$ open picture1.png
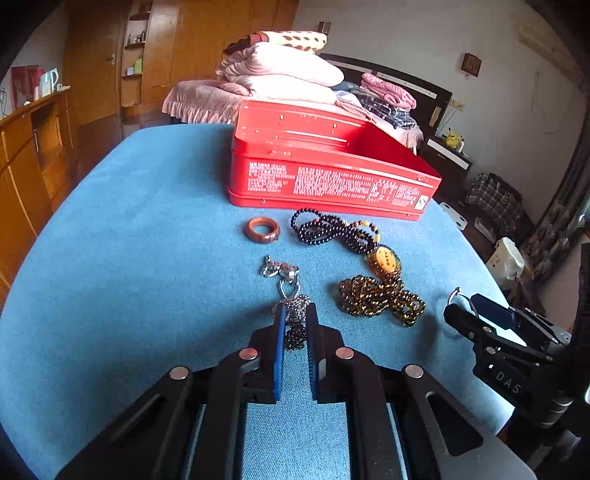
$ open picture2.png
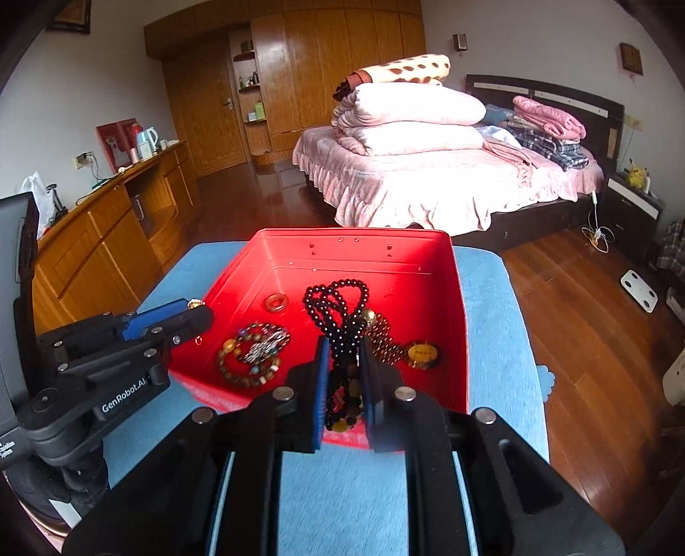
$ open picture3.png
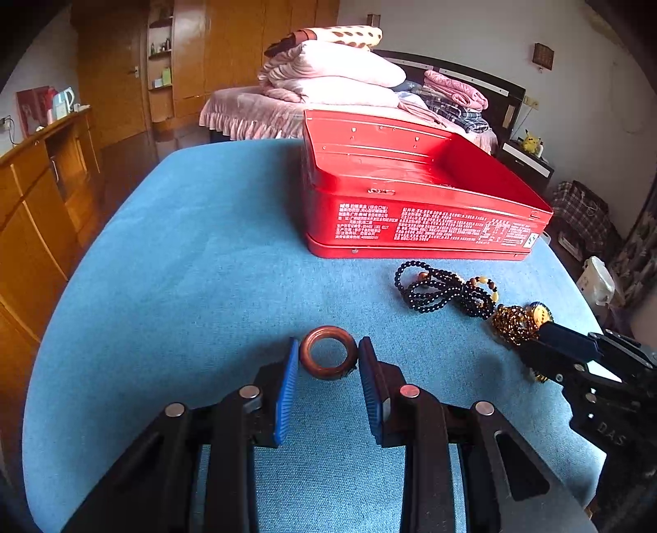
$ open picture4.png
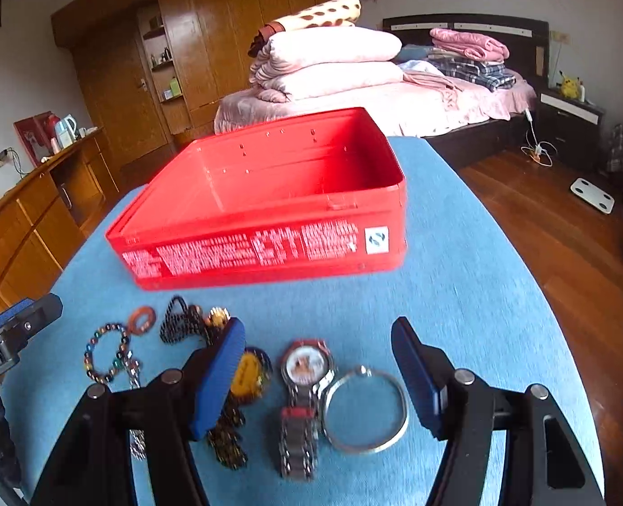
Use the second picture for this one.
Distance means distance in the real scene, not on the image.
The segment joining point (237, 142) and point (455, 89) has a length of 300 centimeters.
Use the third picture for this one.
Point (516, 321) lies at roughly 15 centimeters from the camera.
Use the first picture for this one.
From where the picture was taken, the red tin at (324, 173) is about 20 centimeters away.
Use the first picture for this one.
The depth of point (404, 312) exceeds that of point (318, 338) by 7 centimeters.
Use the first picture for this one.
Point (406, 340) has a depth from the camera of 15 centimeters.
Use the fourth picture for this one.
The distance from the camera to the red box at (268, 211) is 17 centimeters.
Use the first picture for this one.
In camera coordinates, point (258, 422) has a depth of 9 centimeters.
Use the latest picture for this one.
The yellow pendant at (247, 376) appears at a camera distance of 15 centimeters.
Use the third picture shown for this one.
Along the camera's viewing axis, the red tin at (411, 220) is 17 centimeters out.
